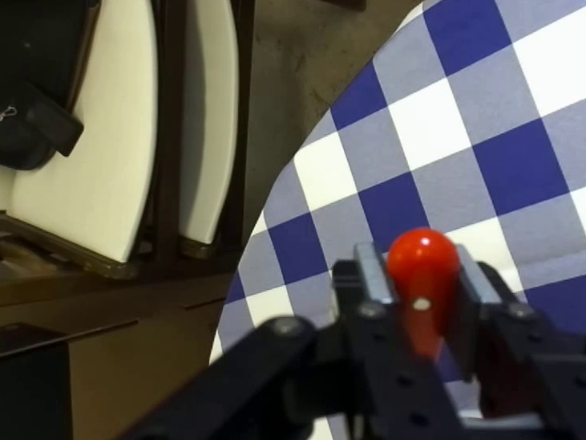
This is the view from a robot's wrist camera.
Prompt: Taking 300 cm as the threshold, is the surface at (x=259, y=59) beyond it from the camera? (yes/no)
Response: no

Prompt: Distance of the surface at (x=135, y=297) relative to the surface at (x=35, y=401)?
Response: approx. 25.3 cm

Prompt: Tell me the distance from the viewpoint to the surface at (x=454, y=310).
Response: approx. 15.9 cm

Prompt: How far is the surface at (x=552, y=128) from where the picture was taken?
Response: approx. 31.6 cm

